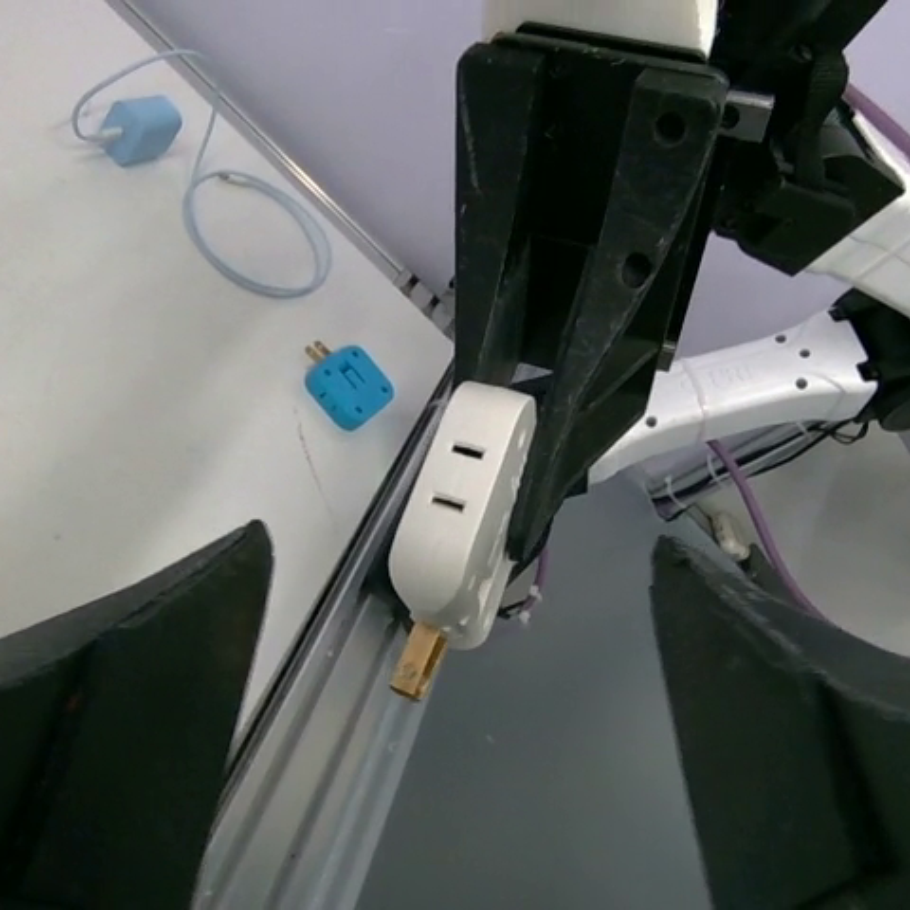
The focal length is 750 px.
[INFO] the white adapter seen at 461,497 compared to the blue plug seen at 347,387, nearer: the white adapter
